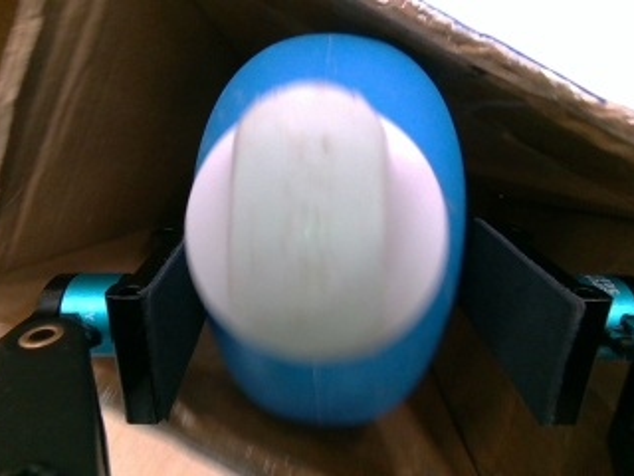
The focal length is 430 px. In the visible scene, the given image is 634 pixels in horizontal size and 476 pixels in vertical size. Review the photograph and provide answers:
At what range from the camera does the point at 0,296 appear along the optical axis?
10.2 centimetres

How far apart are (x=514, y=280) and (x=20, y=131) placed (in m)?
0.107

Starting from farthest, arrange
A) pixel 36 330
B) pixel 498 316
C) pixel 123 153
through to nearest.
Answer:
pixel 123 153
pixel 498 316
pixel 36 330

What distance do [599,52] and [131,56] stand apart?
0.229 metres

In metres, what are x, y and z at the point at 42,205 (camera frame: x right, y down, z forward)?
(-0.072, -0.009, 0.109)

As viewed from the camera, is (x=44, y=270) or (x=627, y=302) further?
(x=44, y=270)

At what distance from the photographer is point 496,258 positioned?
0.296ft

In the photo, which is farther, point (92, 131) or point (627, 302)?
point (92, 131)

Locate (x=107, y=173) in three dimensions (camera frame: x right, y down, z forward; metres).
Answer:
(-0.066, -0.020, 0.132)

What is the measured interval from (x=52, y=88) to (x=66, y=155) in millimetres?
21

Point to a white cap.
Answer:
(316,246)

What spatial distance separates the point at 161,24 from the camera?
120mm

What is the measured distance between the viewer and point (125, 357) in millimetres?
72

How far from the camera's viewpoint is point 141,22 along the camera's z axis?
112 millimetres

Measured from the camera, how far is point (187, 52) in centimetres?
14.0

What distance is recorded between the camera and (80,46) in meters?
0.095

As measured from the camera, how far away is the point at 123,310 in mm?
70

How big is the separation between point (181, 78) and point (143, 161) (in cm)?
3.2
